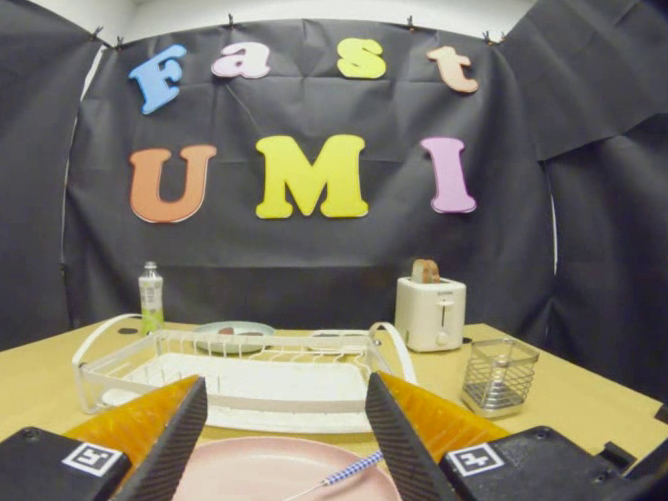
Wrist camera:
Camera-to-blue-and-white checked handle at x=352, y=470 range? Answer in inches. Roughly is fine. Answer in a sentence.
Looking through the camera, the blue-and-white checked handle at x=352, y=470 is about 8 inches away.

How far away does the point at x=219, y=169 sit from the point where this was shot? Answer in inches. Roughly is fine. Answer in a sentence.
From the viewpoint of this photo, the point at x=219, y=169 is 37 inches away.

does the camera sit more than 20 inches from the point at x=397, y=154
Yes

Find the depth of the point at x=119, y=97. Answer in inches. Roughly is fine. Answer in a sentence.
Relative to the camera, the point at x=119, y=97 sits at a depth of 36 inches.

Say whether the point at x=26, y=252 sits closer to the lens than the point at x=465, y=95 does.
Yes

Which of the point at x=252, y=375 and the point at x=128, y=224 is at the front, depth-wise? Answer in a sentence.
Comparing how far the point at x=252, y=375 and the point at x=128, y=224 are from the camera, the nearer is the point at x=252, y=375.

